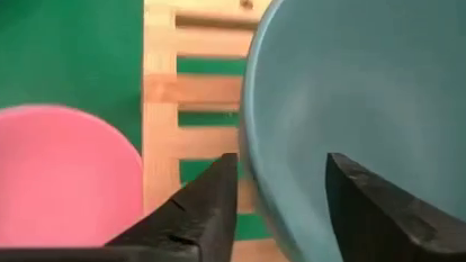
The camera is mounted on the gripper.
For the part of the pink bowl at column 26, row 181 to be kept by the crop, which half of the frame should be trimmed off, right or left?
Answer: Right
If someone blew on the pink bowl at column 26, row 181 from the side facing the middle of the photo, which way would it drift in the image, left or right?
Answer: Left
